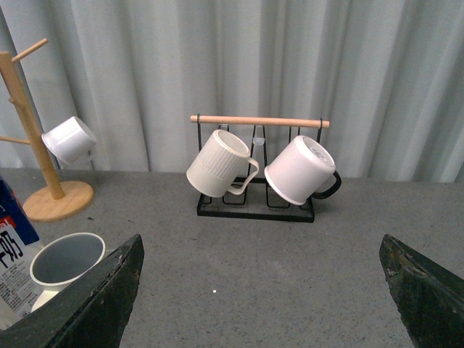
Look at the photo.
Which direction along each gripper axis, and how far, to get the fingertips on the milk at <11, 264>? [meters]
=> You'd move 0.25 meters to the left, 0.17 meters down and 0.15 meters forward.
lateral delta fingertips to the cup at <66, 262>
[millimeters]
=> It comes to 221 millimeters to the left.
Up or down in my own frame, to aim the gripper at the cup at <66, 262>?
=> For pointing at the cup at <66, 262>, the required vertical shift in the gripper's frame is down.
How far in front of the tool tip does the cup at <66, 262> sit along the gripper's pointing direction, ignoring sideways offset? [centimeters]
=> 19 centimeters more.
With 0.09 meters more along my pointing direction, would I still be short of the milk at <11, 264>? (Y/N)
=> Y
